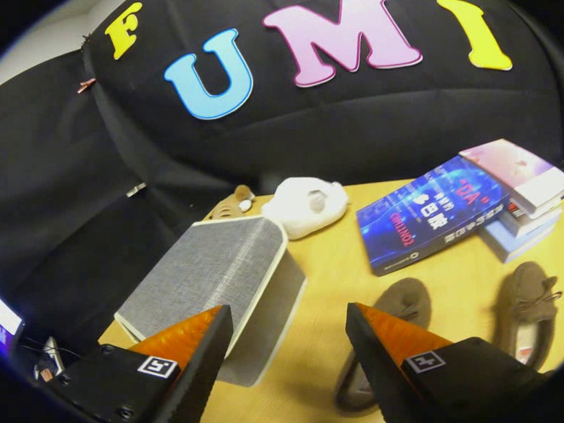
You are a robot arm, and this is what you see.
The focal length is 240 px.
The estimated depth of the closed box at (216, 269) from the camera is 280 millimeters.
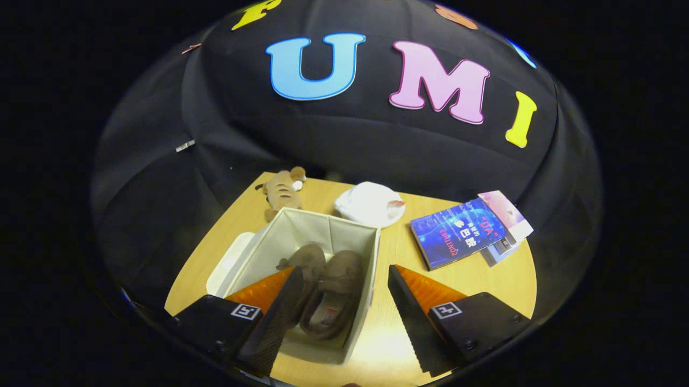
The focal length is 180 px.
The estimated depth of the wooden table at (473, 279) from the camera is 353 millimeters.
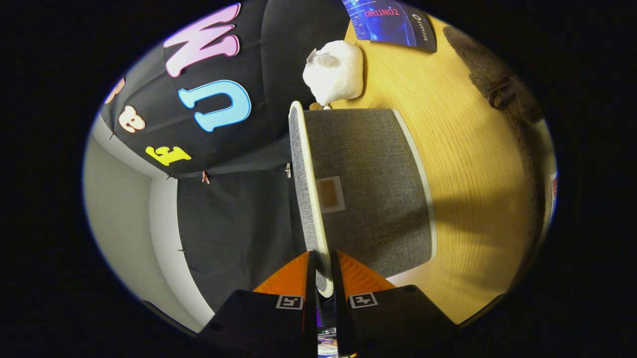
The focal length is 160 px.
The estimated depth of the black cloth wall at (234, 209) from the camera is 1040 millimeters.
